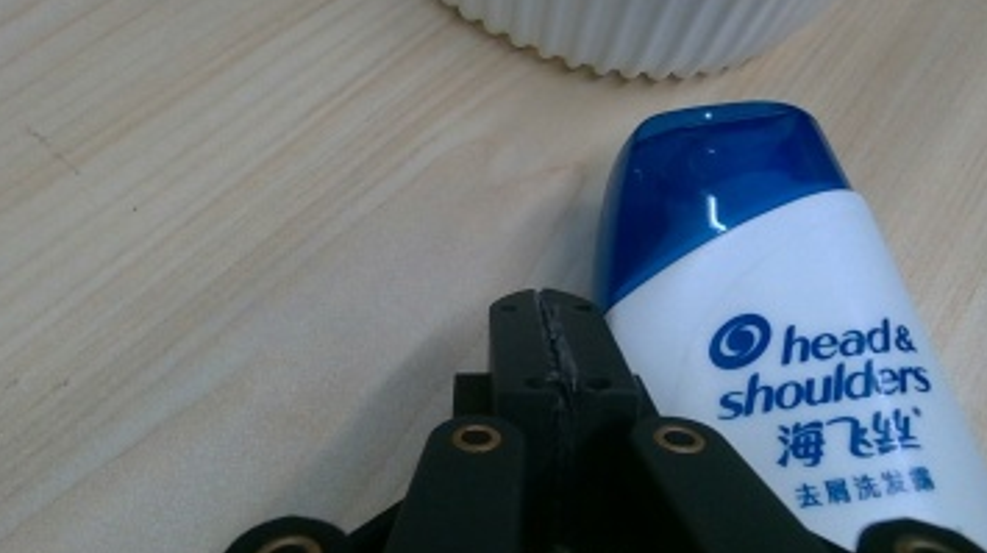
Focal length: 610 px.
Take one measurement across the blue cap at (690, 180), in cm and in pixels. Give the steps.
Real size ≈ 4.5 cm
Edge pixels: (605, 224), (813, 119)
Size in the image = √((813 − 605)² + (224 − 119)²) = 233 px
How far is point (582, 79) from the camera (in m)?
0.154
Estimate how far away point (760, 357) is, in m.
0.091
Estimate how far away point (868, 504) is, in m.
0.080
